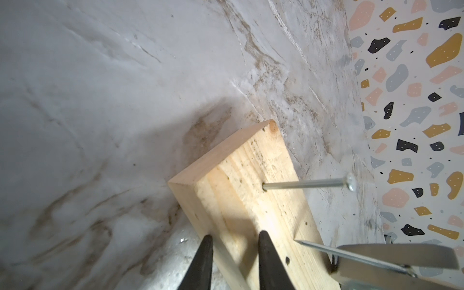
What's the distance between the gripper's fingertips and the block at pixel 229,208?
Roughly 2.6 cm.
